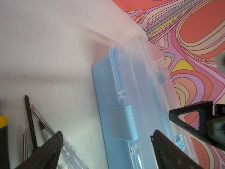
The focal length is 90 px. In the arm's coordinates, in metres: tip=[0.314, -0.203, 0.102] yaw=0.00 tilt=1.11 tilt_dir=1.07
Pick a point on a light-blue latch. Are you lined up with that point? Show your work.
Light-blue latch: pixel (122, 123)
Spot straight below the gripper: (66, 134)
Gap right in the picture: about 0.056 m
Gap up in the picture: about 0.015 m
Picture right, in the arm's axes = (cos(yaw), sin(yaw)) = (cos(0.00), sin(0.00)) = (1.000, 0.000)
Picture up, in the arm's axes = (-sin(yaw), cos(yaw)) = (0.000, 1.000)
Move = gap right * picture right + gap up * picture up = 0.056 * (1.000, 0.000) + 0.015 * (0.000, 1.000) = (0.056, 0.015) m
New position = tip + move = (0.314, -0.203) + (0.056, 0.015) = (0.370, -0.188) m
Length of the move = sqrt(0.056^2 + 0.015^2) = 0.058 m
Lined up (within 0.02 m)? 0.058 >= 0.02, so no
